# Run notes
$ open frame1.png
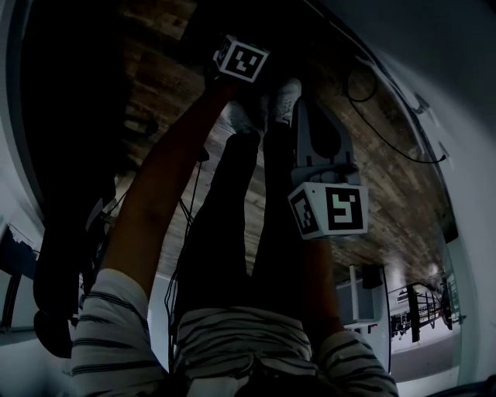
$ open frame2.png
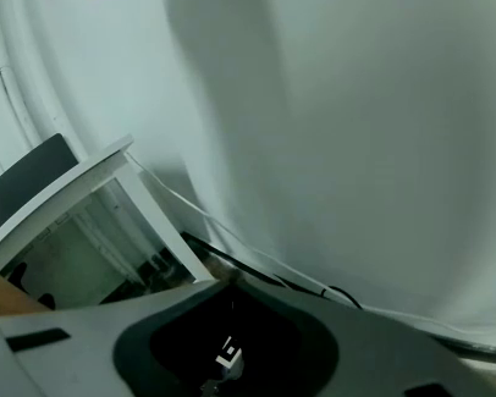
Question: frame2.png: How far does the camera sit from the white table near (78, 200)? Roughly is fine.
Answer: approx. 14 inches

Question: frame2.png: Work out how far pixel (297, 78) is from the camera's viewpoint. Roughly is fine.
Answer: approx. 8 inches

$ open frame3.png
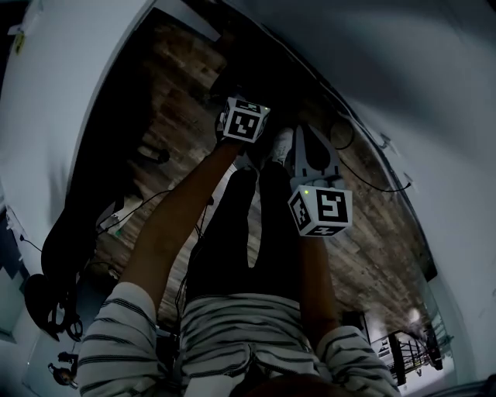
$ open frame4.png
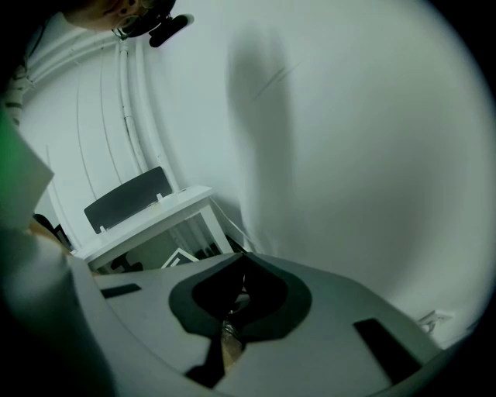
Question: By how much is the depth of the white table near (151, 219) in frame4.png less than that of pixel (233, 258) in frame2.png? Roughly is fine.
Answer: 21 inches

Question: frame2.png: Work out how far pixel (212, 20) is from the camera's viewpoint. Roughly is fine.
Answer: approx. 8 inches

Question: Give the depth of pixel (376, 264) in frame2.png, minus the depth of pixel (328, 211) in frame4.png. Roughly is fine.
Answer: 3 inches

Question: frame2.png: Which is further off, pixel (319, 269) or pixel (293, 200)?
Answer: pixel (319, 269)

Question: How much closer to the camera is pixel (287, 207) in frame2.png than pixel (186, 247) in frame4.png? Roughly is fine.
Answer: 24 inches

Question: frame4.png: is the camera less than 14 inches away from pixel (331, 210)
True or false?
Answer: true

